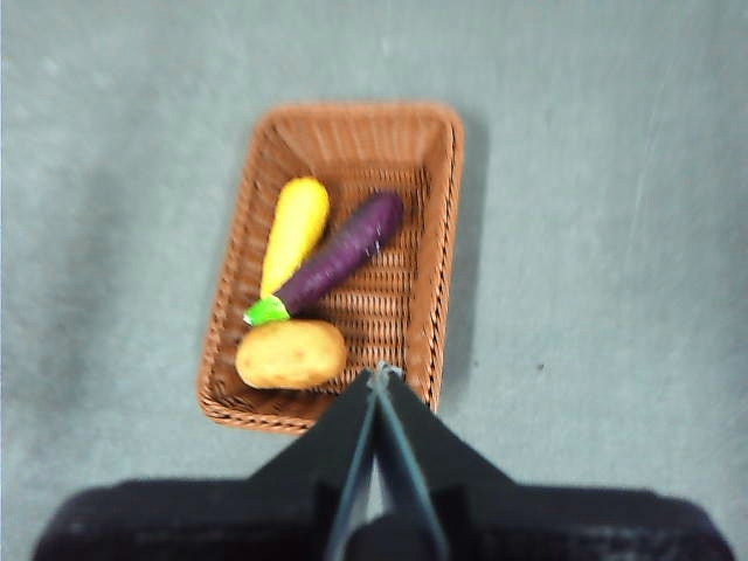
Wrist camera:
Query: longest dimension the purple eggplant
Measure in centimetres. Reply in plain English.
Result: The length of the purple eggplant is about 15.1 centimetres.
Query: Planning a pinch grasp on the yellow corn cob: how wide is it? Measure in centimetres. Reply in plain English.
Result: The real-world width of the yellow corn cob is close to 4.3 centimetres.
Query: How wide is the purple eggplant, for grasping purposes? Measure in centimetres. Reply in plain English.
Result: For the purple eggplant, the width is 3.3 centimetres.
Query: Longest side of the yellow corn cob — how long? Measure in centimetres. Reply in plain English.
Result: End to end, the yellow corn cob spans about 9.6 centimetres.
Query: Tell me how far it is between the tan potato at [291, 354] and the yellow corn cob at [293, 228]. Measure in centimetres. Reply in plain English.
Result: The distance of the tan potato from the yellow corn cob is about 11.2 centimetres.
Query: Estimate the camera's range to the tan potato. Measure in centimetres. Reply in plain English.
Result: The camera sees the tan potato at a depth of 40.9 centimetres.
